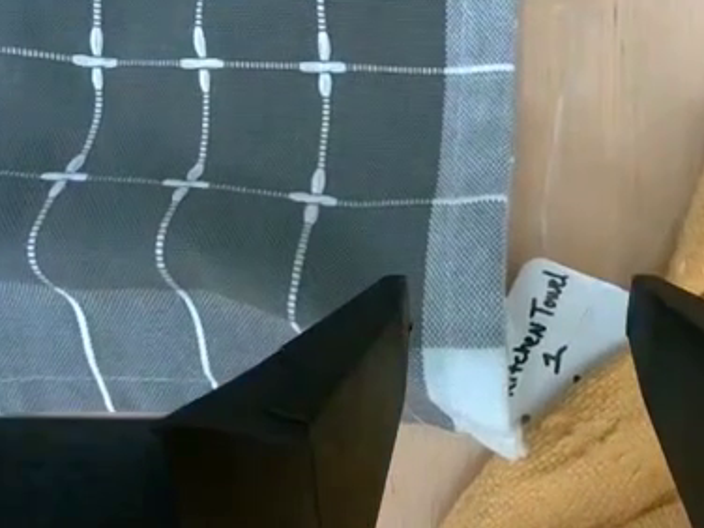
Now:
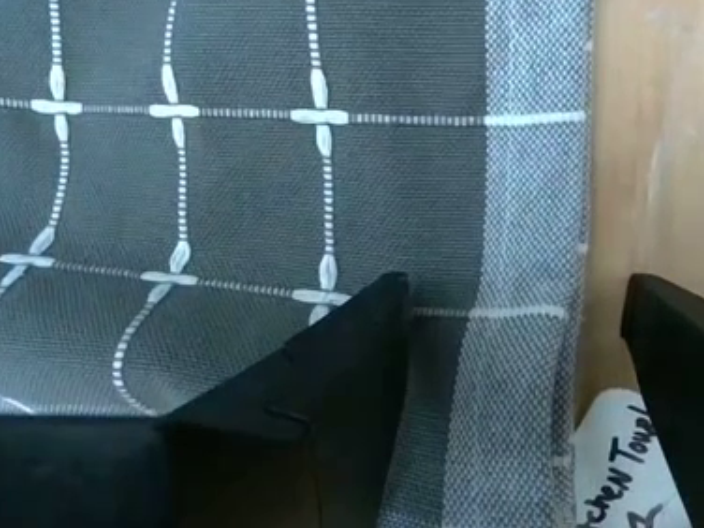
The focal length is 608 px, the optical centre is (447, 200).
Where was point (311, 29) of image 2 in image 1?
[319, 2]
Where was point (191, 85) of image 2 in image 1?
[218, 43]
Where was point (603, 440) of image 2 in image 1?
[526, 300]
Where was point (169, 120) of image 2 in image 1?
[197, 71]
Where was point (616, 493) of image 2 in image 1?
[535, 341]
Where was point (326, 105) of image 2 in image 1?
[329, 59]
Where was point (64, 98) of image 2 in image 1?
[102, 54]
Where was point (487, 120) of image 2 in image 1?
[446, 70]
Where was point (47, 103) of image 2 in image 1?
[87, 58]
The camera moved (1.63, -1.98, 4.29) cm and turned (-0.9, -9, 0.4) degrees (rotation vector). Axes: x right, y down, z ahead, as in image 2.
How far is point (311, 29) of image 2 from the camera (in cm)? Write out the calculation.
Same point in image 1: (319, 2)
Lens distortion: small
Without the rotation = (319, 2) rotated by (0.9, 9, -0.4) degrees = (415, -4)
Parallax in x = 415 - 311 = 104 px
Pixels from centre = 415 - 447 = -32 px
Depth = (focal length × move right - pixels from centre × move ahead) / parallax = (608 × 1.63 - (-32) × 4.29) / 104 = (991.04 - (-137.28)) / 104 = 1128.32 / 104 = 10.8 cm
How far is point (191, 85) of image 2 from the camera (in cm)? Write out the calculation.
Same point in image 1: (218, 43)
Lens distortion: small
Without the rotation = (218, 43) rotated by (0.9, 9, -0.4) degrees = (320, 41)
Parallax in x = 320 - 191 = 129 px
Pixels from centre = 320 - 447 = -127 px
Depth = (focal length × move right - pixels from centre × move ahead) / parallax = (608 × 1.63 - (-127) × 4.29) / 129 = (991.04 - (-544.83)) / 129 = 1535.87 / 129 = 11.9 cm
